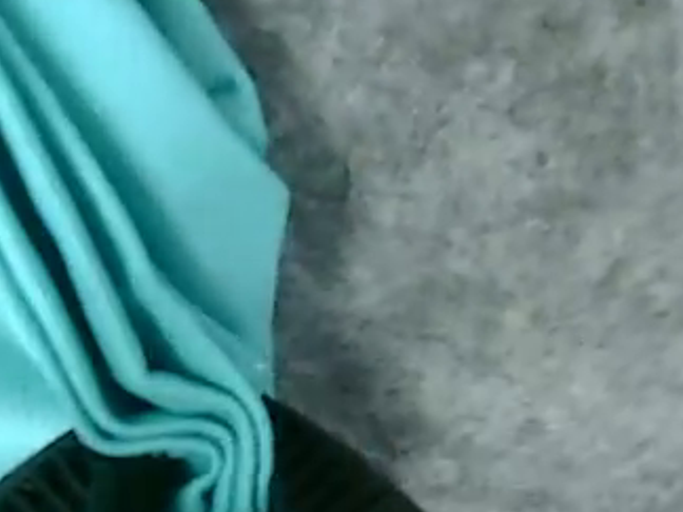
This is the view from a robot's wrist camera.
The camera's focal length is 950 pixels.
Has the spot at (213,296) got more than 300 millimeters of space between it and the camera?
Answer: Nope.
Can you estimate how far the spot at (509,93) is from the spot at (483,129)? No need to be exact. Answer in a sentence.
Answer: The segment joining the spot at (483,129) and the spot at (509,93) has a length of 5 millimeters.
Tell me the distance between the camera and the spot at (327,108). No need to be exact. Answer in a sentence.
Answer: In camera coordinates, the spot at (327,108) has a depth of 112 millimeters.
